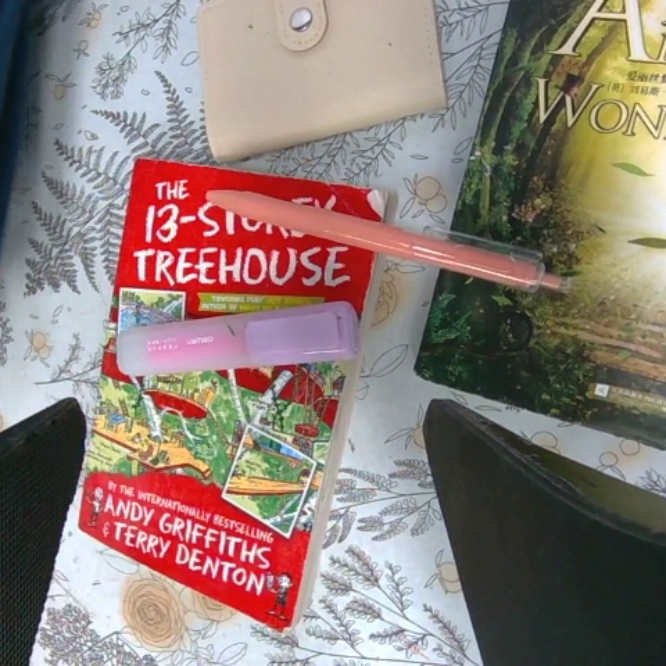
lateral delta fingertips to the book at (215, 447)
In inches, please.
left 0.8 inches

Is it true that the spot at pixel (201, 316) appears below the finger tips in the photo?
no

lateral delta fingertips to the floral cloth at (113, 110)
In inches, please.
left 3.0 inches

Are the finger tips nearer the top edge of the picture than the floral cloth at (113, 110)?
no

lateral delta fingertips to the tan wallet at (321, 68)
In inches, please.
right 1.0 inches

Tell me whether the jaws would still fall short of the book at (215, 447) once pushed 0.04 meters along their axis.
yes

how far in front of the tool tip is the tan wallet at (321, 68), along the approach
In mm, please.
167 millimeters

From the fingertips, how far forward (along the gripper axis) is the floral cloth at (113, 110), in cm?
21.4 centimeters

